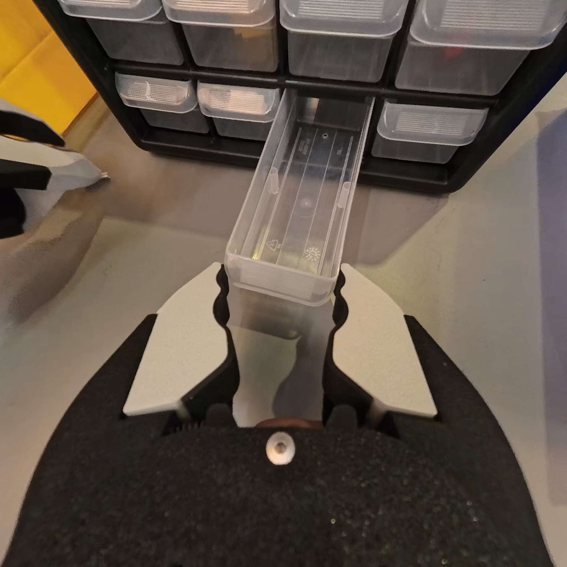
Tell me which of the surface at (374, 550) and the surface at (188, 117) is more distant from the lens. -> the surface at (188, 117)
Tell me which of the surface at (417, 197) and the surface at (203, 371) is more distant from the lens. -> the surface at (417, 197)
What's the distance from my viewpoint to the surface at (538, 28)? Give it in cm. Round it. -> 9 centimetres
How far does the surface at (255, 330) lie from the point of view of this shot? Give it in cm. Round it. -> 16 centimetres
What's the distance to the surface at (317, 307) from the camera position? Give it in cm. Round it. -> 16 centimetres
